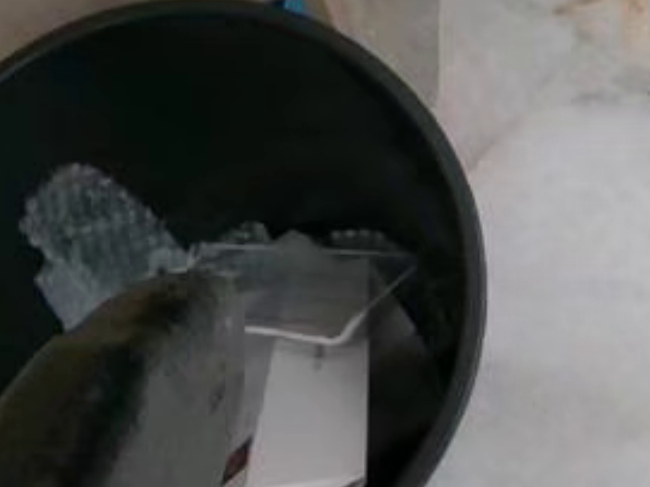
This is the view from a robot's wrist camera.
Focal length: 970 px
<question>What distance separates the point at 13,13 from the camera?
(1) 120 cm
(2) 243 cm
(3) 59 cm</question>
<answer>(3) 59 cm</answer>
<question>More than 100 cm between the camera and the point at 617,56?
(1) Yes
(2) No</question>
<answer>(2) No</answer>
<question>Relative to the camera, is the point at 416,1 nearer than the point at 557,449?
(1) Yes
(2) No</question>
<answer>(2) No</answer>
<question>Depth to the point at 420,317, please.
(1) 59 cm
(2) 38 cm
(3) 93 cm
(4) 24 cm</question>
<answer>(1) 59 cm</answer>
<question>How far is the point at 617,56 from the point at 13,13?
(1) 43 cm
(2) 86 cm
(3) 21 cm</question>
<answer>(1) 43 cm</answer>
